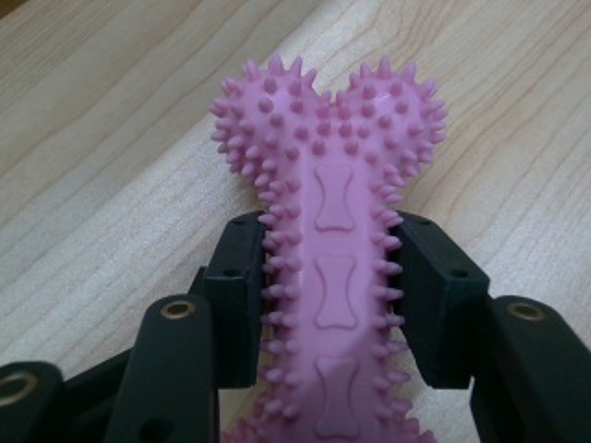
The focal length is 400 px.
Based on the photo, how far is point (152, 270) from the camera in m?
0.113

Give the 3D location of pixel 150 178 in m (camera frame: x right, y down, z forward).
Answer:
(-0.043, -0.013, 0.119)

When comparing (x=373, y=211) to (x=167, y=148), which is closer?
(x=373, y=211)

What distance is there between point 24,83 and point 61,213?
46 millimetres

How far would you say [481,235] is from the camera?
0.117 meters

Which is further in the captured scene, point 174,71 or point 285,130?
point 174,71

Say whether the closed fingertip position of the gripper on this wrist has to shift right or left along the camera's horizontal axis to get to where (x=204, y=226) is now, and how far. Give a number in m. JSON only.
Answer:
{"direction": "left", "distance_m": 0.034}

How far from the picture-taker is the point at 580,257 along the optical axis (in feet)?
0.380

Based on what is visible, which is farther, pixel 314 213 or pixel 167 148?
pixel 167 148

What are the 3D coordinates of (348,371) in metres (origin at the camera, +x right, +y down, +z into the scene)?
(0.010, 0.028, 0.076)

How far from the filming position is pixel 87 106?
4.88 inches

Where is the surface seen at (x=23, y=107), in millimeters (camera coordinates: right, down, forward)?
(-85, -36, 123)

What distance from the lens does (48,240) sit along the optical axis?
0.114 m

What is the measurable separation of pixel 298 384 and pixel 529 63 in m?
0.125

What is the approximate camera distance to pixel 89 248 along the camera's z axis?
0.114m

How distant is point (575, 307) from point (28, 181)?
162mm

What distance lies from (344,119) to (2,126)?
0.355ft

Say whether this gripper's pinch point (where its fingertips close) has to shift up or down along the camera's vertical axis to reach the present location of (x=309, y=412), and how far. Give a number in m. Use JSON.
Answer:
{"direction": "down", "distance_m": 0.028}

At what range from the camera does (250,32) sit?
13.2cm

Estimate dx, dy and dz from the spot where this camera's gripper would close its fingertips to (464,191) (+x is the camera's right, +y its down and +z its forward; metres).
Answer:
(0.043, -0.017, 0.006)

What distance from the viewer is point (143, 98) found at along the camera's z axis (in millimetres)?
125

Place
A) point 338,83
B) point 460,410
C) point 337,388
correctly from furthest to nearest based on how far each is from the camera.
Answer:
1. point 338,83
2. point 460,410
3. point 337,388

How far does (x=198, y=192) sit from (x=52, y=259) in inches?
1.79

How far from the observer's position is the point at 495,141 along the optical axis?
0.124 metres

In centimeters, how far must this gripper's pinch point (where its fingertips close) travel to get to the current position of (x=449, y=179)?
4.4

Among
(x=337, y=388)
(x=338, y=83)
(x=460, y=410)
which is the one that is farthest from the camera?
(x=338, y=83)

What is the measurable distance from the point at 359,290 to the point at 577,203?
85 mm
